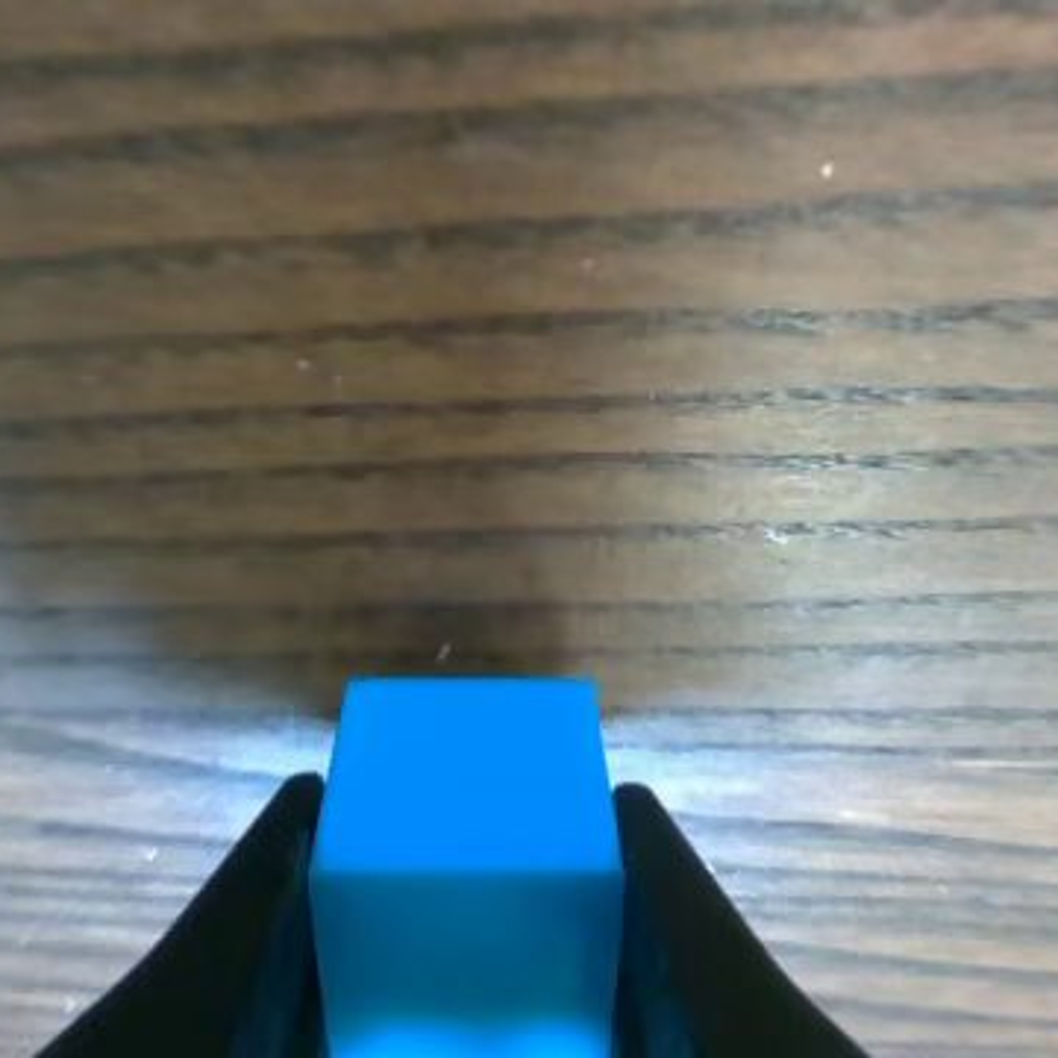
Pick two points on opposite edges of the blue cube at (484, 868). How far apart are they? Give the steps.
Actual size ≈ 2.5 cm
Edge pixels: (312, 868), (621, 868)
Apparent size = 621 - 312 = 309 px
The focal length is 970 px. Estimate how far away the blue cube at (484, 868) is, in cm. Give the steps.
Depth = focal length × actual size / apparent size = 970 × 2.5 / 309 = 7.8 cm
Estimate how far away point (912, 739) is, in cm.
11.5
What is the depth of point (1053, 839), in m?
0.122
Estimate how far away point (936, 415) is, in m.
0.097
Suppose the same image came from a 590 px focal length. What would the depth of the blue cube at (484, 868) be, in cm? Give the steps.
Depth = focal length × actual size / apparent size = 590 × 2.5 / 309 = 4.8 cm
